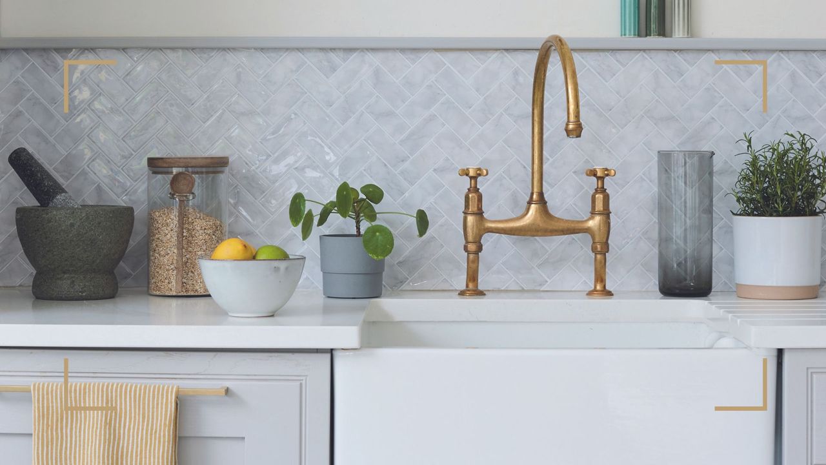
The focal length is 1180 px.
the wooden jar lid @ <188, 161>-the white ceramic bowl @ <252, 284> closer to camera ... The white ceramic bowl.
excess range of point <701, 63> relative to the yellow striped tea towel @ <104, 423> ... 0.44 m.
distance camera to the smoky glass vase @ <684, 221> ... 1.90 m.
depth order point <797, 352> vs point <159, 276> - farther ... Point <159, 276>.
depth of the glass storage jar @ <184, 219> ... 1.86 m.
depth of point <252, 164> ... 1.99 m.
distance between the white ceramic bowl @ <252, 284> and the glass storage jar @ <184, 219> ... 0.29 m.
